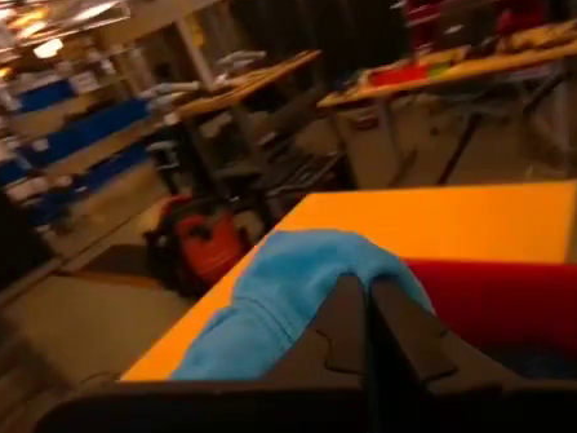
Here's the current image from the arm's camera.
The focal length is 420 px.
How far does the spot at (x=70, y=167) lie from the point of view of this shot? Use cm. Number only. 313
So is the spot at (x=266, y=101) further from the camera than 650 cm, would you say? no
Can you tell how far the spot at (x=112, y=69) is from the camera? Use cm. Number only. 316
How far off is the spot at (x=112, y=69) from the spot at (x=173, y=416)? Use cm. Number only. 352
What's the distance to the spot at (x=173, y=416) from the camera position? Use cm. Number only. 4
